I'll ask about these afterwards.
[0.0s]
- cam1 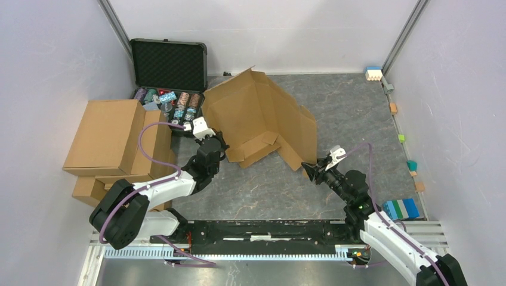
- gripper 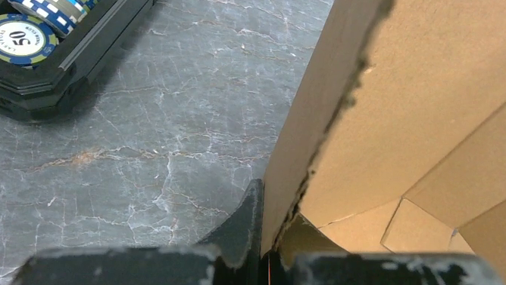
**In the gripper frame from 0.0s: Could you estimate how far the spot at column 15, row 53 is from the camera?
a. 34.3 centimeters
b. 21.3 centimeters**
b

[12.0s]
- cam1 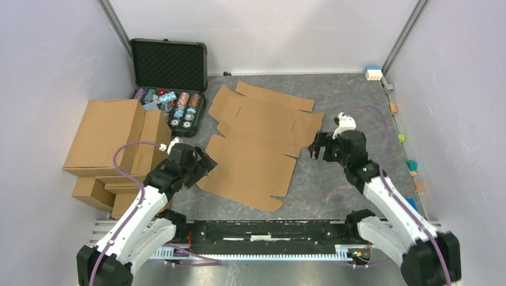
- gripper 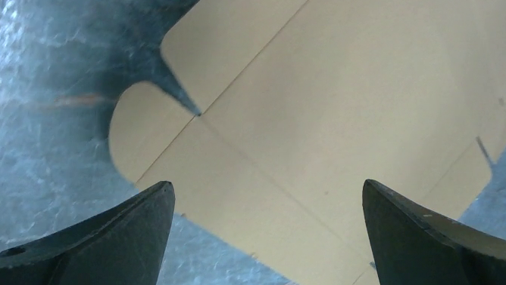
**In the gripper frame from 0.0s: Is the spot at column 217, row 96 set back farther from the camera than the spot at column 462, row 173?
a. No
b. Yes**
b

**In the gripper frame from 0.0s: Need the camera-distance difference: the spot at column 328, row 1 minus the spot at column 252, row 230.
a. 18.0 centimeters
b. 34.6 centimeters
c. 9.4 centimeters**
b

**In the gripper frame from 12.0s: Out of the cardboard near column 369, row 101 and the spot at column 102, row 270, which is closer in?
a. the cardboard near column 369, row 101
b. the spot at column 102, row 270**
b

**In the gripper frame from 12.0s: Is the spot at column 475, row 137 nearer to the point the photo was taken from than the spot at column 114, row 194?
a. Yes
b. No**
b

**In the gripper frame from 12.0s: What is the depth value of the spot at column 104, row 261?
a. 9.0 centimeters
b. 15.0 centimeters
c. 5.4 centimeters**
a

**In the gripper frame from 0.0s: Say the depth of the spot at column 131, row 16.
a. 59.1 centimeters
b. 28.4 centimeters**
b

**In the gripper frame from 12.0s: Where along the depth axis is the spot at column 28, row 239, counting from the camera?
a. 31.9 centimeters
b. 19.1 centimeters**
b

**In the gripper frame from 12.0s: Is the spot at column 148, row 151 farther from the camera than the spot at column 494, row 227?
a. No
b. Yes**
a

